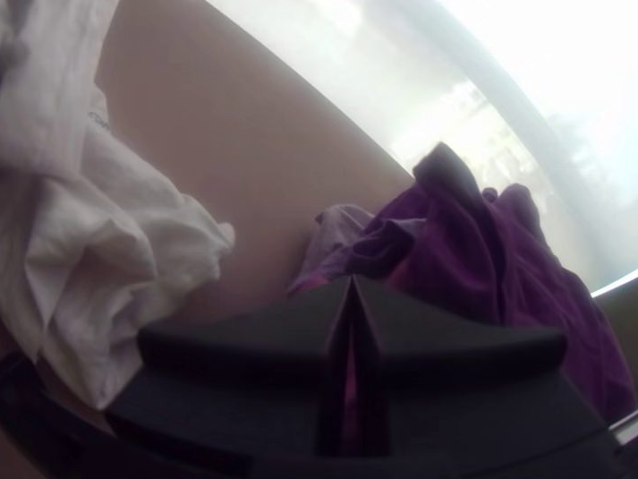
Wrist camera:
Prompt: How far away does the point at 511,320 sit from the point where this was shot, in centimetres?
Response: 13.2 centimetres

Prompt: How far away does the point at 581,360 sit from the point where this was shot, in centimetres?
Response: 14.1 centimetres

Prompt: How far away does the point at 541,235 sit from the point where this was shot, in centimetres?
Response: 20.5 centimetres

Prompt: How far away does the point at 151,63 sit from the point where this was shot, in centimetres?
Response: 27.7 centimetres

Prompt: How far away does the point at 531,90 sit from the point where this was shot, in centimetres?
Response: 39.5 centimetres

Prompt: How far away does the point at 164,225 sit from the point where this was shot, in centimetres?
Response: 17.6 centimetres

